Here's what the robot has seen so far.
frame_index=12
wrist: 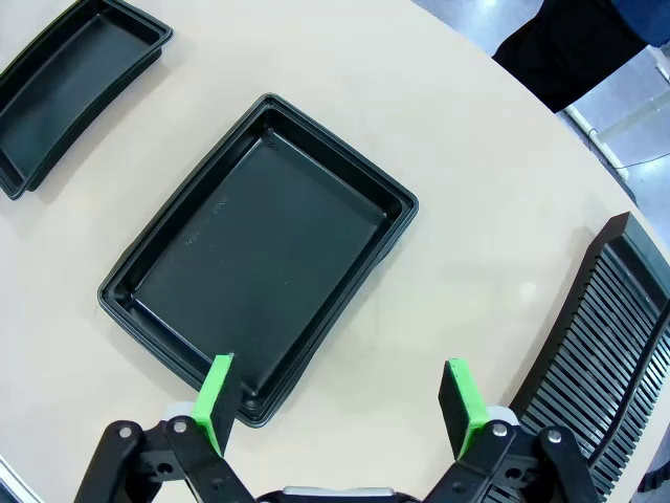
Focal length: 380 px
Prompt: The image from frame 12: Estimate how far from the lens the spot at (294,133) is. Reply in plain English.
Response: Somewhere near 10.4 inches.

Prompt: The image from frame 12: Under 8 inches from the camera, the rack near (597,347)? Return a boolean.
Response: False

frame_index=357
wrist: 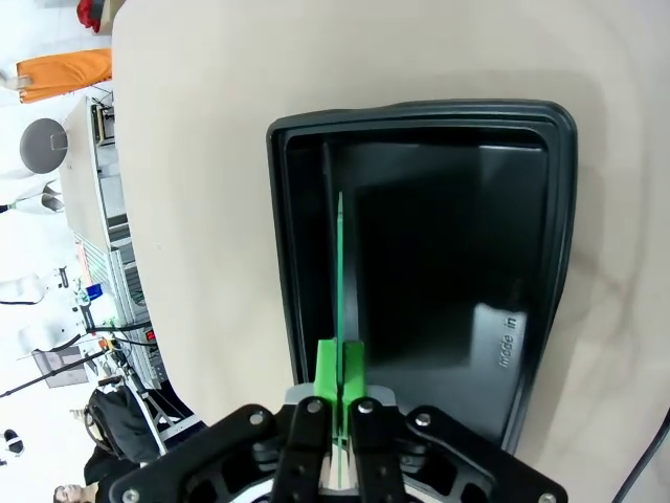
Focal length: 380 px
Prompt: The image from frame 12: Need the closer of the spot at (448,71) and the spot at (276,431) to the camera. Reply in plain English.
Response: Should be the spot at (276,431).

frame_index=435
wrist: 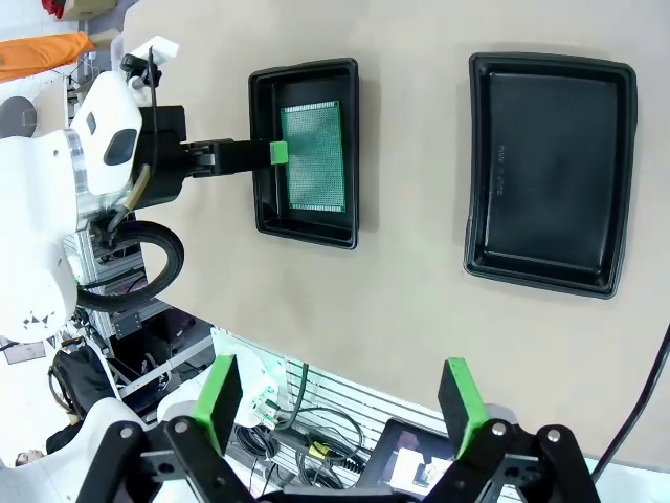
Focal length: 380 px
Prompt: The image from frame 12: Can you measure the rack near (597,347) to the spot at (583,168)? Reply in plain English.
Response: Looks like 7.3 inches.

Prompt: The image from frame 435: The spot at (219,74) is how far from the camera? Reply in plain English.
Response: About 17.5 inches.

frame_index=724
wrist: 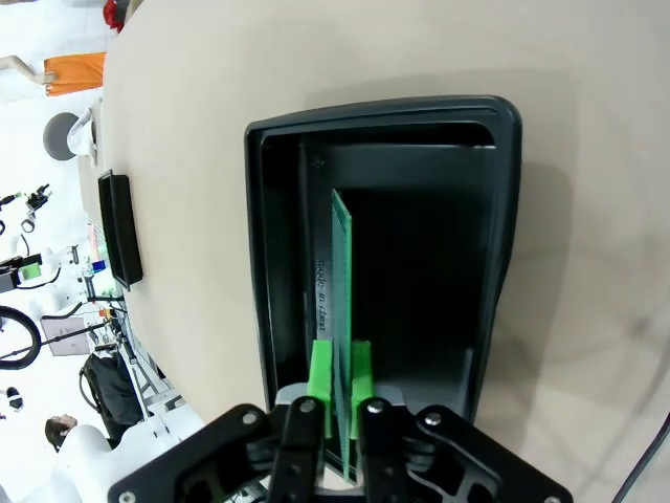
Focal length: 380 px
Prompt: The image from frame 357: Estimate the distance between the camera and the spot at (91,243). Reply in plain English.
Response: It's about 55.6 inches away.

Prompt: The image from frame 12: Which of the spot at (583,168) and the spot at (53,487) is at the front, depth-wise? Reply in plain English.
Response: the spot at (53,487)

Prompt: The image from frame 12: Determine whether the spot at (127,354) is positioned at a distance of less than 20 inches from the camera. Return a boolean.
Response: True

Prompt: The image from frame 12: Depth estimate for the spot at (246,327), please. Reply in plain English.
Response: Depth: 10.0 inches.

